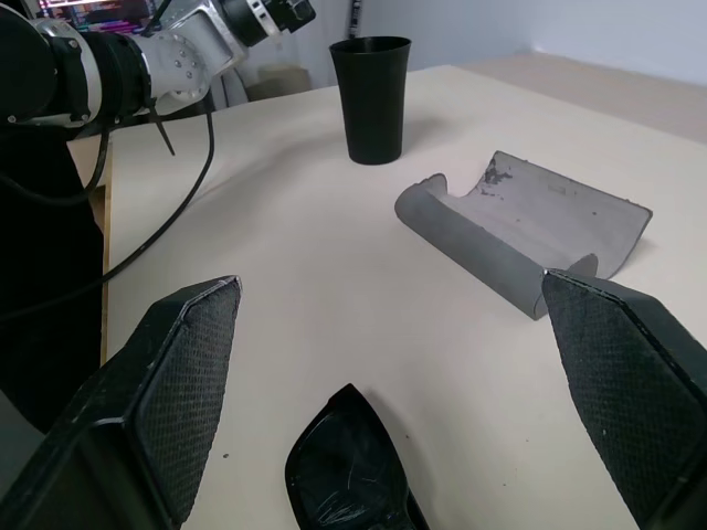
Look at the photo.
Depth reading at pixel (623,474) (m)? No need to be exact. 0.07 metres
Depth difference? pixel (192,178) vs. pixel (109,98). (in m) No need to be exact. 0.17 metres
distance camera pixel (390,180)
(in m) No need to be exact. 0.43 metres
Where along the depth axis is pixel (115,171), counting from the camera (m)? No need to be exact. 0.52 metres
